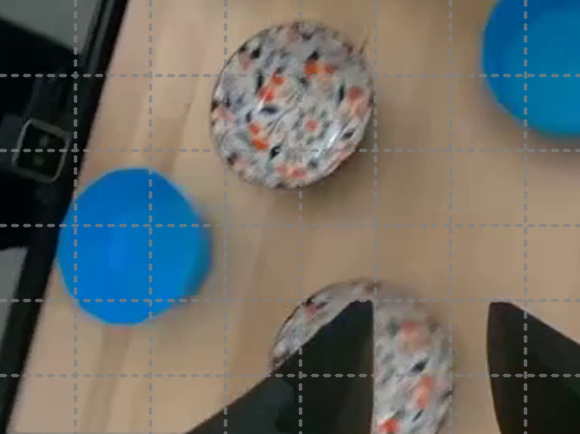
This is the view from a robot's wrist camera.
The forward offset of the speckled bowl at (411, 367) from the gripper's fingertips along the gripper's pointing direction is 0.221 m.
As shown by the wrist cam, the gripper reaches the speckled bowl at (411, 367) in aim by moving down.
